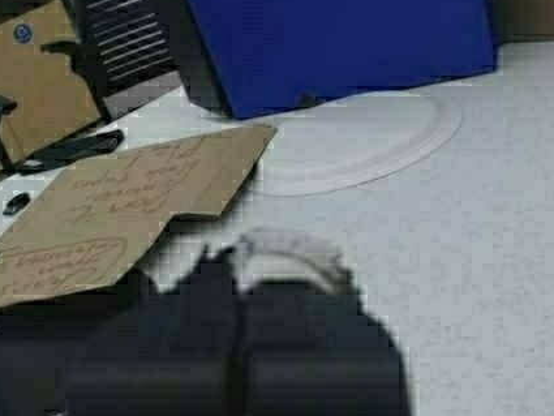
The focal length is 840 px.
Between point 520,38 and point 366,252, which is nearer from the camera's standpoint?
point 366,252

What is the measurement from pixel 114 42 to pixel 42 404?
5.399ft

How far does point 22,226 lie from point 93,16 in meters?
1.339

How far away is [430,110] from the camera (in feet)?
2.483

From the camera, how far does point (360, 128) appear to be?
2.503 feet

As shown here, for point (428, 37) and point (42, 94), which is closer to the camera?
point (428, 37)

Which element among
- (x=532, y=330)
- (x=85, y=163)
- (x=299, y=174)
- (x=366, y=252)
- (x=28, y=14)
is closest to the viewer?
(x=532, y=330)

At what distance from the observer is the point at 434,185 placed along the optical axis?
0.628m

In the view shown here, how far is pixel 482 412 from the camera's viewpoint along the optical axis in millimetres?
398

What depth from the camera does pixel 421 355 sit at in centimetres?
45.2

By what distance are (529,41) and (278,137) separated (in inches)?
11.15

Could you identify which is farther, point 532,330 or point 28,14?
point 28,14

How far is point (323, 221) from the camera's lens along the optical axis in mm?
633

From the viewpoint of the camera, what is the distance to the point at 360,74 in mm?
840

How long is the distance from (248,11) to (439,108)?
0.710 ft

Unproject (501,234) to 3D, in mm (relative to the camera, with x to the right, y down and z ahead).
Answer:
(144, 17, 540)

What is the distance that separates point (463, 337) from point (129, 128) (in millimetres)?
652

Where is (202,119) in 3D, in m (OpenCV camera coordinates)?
(-0.083, -0.099, 0.935)

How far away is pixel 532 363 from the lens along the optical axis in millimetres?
418

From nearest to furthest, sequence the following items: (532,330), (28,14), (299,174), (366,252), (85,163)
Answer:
(532,330), (366,252), (299,174), (85,163), (28,14)

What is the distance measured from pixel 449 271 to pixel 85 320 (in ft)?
0.852

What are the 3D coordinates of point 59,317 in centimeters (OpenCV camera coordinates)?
(-16.2, 8.1, 62.0)

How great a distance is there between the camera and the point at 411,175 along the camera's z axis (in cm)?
65.9
